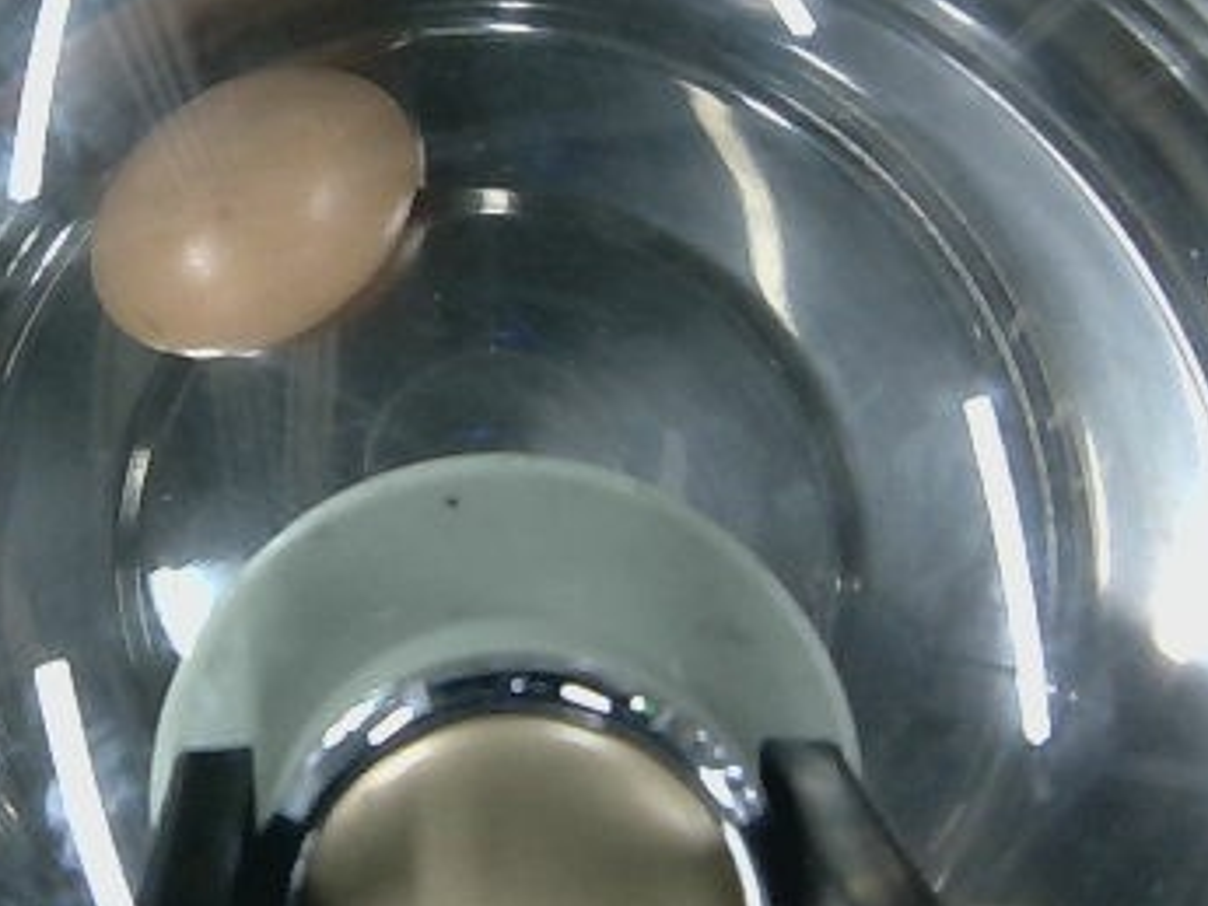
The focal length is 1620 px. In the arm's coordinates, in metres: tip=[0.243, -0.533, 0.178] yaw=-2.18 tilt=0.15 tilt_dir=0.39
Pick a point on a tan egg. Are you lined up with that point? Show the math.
Tan egg: at (257, 211)
Spot straight below the gripper: (508, 845)
Gap right in the image ≈ -0.045 m
Gap up in the image ≈ 0.064 m
Image right, in the arm's axes = (cos(yaw), sin(yaw)) = (cos(-2.18), sin(-2.18)) = (-0.572, -0.820)
Image up, in the arm's axes = (-sin(yaw), cos(yaw)) = (0.820, -0.572)
Move = gap right * image right + gap up * image up = -0.045 * (-0.572, -0.820) + 0.064 * (0.820, -0.572) = (0.078, 0.000) m
New position = tip + move = (0.243, -0.533) + (0.078, 0.000) = (0.321, -0.533) m
Length of the move = sqrt(0.078^2 + 0.000^2) = 0.078 m
Lined up (within 0.02 m)? 0.078 >= 0.02, so no
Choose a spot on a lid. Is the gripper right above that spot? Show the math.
Lid: at (835, 176)
Spot straight below the gripper: (508, 845)
Gap right in the image ≈ 0.044 m
Gap up in the image ≈ 0.068 m
Image right, in the arm's axes = (cos(yaw), sin(yaw)) = (cos(-2.18), sin(-2.18)) = (-0.572, -0.820)
Image up, in the arm's axes = (-sin(yaw), cos(yaw)) = (0.820, -0.572)
Move = gap right * image right + gap up * image up = 0.044 * (-0.572, -0.820) + 0.068 * (0.820, -0.572) = (0.031, -0.075) m
New position = tip + move = (0.243, -0.533) + (0.031, -0.075) = (0.274, -0.608) m
Length of the move = sqrt(0.031^2 + (-0.075)^2) = 0.081 m
Lined up (within 0.02 m)? 0.081 >= 0.02, so no
